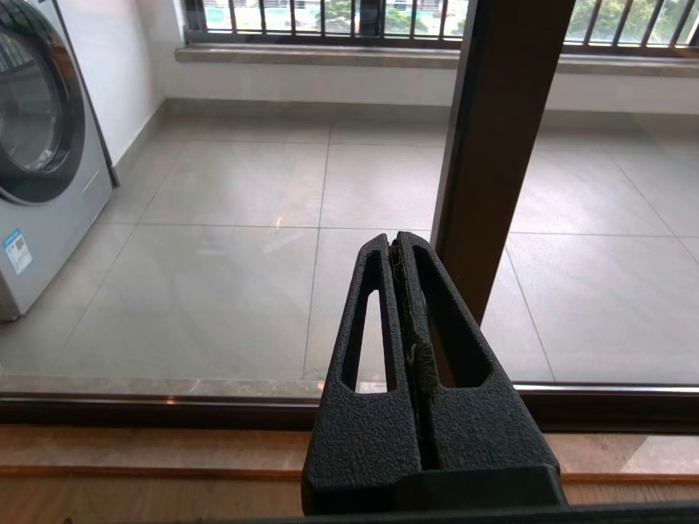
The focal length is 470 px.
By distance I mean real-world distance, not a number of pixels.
- So how far is the spot at pixel x=74, y=410 from the spot at pixel x=484, y=112?
- Approximately 37.4 in.
- Give a pixel on a dark bottom track, and its distance along the optical axis in inches.
- x=106, y=407, 37.0 in
